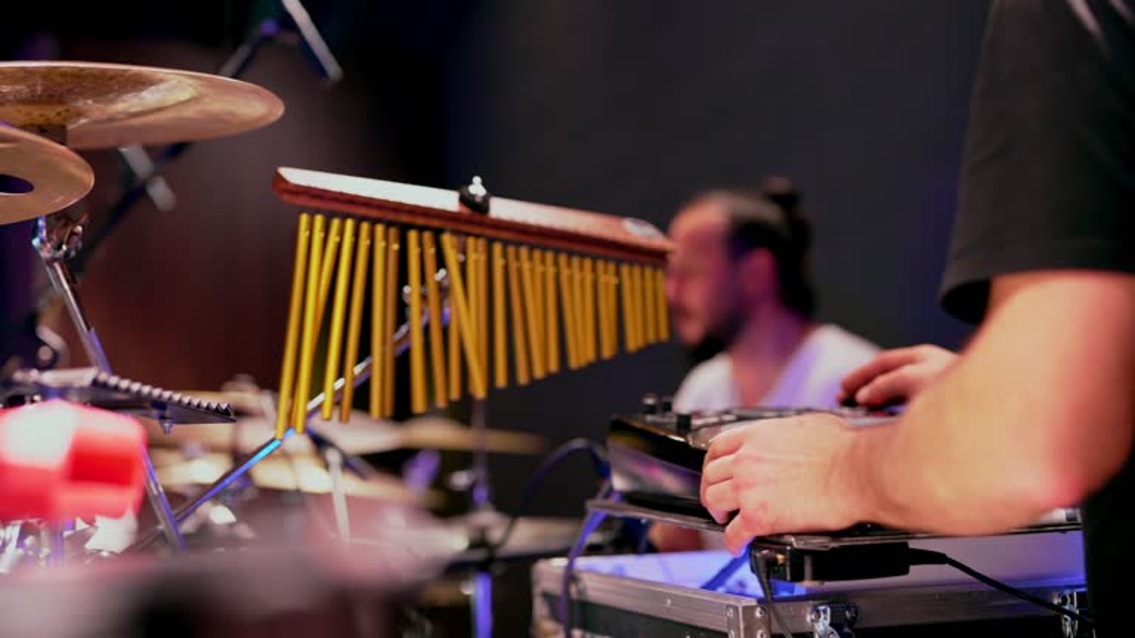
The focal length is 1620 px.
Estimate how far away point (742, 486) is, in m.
1.349
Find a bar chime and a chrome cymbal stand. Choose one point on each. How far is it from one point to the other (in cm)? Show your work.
Bar chime: pixel (457, 290), depth ≈ 164.3 cm
Chrome cymbal stand: pixel (61, 276), depth ≈ 161.2 cm
Offset across the image ≈ 39.2 cm
Depth offset = 164.3 − 161.2 = 3.1 cm
Total distance = √(offset across the image² + depth offset²) = √(39.2² + 3.1²) = 39.3 cm
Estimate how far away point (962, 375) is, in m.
1.163
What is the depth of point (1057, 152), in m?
1.148
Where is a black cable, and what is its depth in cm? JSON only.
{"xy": [993, 582], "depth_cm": 140.8}
